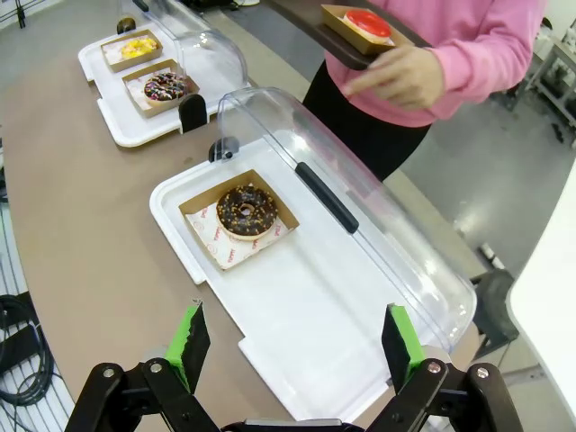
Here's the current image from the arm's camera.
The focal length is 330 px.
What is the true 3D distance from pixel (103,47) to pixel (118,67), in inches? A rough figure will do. The real-world distance between pixel (103,47) and pixel (118,67) is approximately 5 inches.
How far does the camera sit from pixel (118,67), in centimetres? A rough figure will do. Looking through the camera, pixel (118,67) is about 64 centimetres away.
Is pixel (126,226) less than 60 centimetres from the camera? Yep
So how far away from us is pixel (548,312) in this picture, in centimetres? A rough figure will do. Looking through the camera, pixel (548,312) is about 56 centimetres away.
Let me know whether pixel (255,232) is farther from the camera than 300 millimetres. Yep
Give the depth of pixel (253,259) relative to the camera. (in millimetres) The distance from the camera to pixel (253,259) is 490 millimetres.
